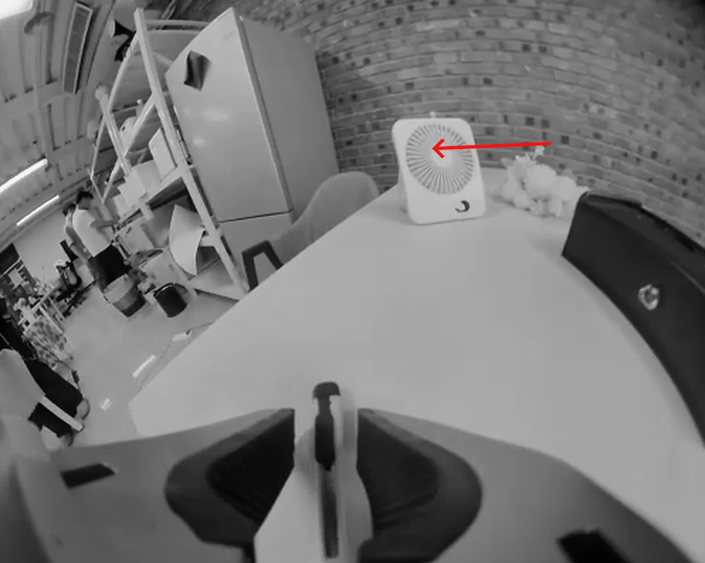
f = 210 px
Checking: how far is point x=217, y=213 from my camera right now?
0.987 m
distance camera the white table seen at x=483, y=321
0.154 m
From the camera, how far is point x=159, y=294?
1.483 m
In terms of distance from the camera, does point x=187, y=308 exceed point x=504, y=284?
yes
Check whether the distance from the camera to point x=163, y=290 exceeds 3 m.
no
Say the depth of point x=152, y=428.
0.097 m
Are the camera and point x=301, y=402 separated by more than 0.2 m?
no
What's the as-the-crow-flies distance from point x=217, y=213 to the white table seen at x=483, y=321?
1.222 m
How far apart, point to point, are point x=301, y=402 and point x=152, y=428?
0.122 m
